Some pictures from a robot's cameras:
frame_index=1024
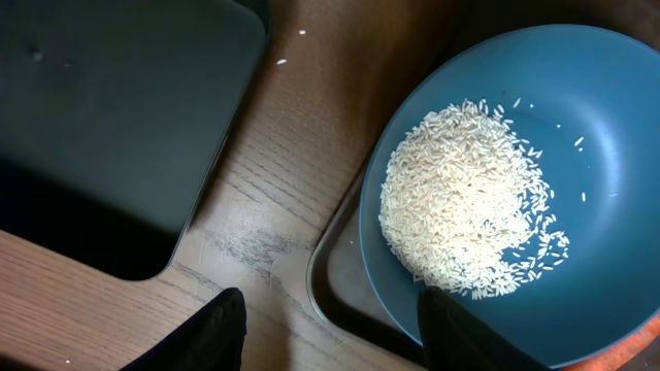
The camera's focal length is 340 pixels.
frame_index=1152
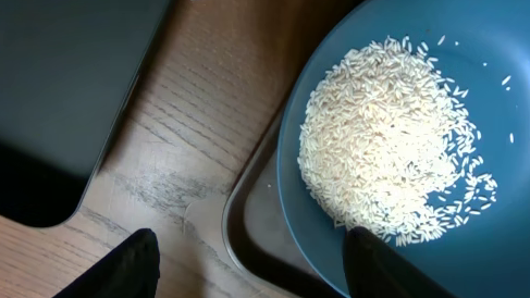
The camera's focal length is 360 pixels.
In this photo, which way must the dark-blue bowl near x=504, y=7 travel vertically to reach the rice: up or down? Down.
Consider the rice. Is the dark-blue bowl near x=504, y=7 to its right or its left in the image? Right.
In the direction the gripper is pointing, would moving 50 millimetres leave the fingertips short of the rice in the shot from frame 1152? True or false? True.
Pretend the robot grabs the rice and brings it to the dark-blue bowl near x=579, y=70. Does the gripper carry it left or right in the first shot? Right.
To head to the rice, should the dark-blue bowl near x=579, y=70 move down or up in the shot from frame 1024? Down.
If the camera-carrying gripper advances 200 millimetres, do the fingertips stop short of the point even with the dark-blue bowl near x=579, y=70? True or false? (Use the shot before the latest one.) False.
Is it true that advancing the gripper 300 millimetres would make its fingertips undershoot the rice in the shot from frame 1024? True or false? False.
